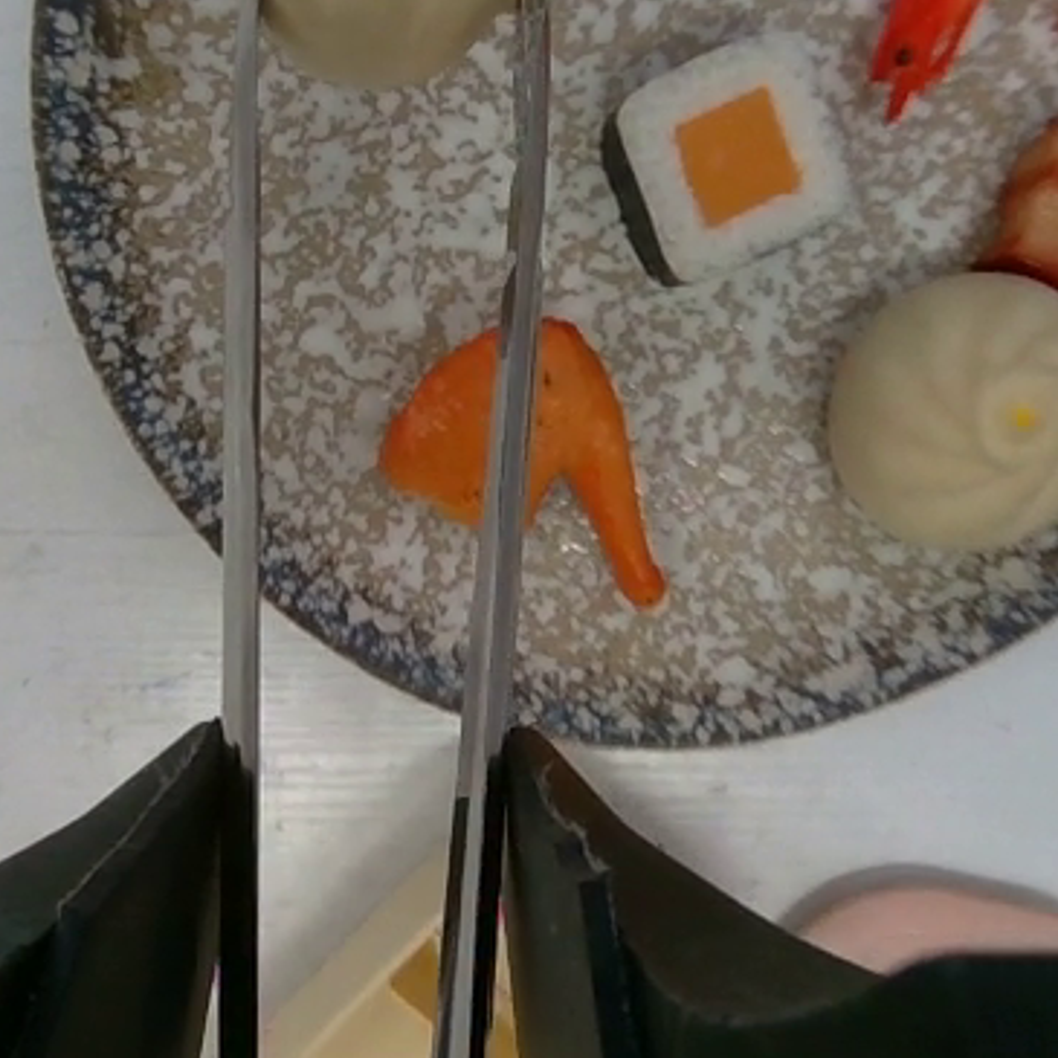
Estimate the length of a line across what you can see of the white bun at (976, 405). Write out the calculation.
True size ≈ 5.7 cm
Endpoints: (976, 273), (976, 549)
Size in pixels = 549 − 273 = 276 px
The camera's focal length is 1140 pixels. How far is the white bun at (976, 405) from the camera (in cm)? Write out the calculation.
Distance = focal length × true size / size in pixels = 1140 × 5.7 / 276 = 23.5 cm
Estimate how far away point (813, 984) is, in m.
0.07
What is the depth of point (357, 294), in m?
0.25
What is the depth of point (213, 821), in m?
0.12
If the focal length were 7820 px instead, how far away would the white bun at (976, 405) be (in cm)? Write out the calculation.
Distance = focal length × true size / size in pixels = 7820 × 5.7 / 276 = 161.5 cm
